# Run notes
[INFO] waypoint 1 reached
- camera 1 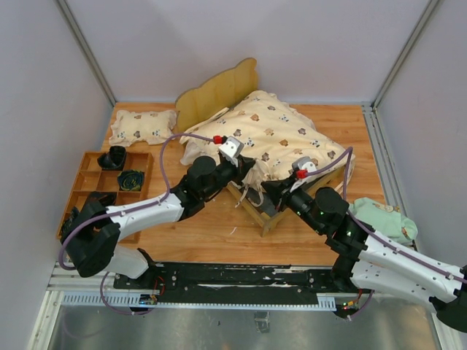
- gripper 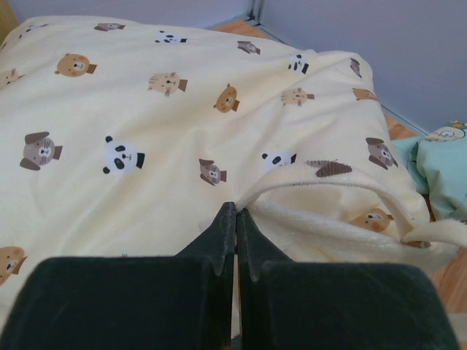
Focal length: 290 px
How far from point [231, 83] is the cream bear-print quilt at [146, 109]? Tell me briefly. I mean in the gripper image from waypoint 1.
Approximately 8.7 cm.
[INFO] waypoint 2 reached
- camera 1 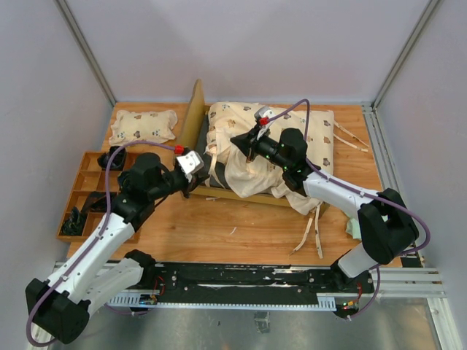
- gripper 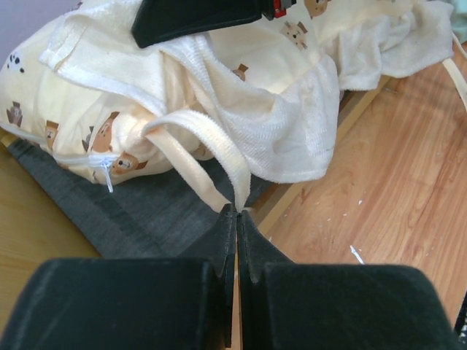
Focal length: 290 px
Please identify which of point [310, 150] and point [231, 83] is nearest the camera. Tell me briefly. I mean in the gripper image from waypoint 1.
Closer: point [310, 150]
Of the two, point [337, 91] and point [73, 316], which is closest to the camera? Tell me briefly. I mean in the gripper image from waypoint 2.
The closer one is point [73, 316].
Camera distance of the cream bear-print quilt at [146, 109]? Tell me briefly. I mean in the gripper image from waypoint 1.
It's roughly 22.6 cm from the lens.
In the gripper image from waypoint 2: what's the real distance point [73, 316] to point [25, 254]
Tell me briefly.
I'd say 20.7 cm.
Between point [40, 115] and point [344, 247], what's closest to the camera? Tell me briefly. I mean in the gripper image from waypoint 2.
Point [40, 115] is nearer.
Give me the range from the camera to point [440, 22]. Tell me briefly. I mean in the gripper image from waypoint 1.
Roughly 49.9 cm.
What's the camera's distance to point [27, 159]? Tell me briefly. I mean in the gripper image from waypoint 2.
The camera is 36.3 cm from point [27, 159].
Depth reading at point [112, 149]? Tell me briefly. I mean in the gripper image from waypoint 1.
About 21.2 cm from the camera.
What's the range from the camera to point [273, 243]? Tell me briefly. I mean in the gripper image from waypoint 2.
Maybe 36.0 cm.
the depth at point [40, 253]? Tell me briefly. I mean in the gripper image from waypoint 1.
19.1 cm from the camera.
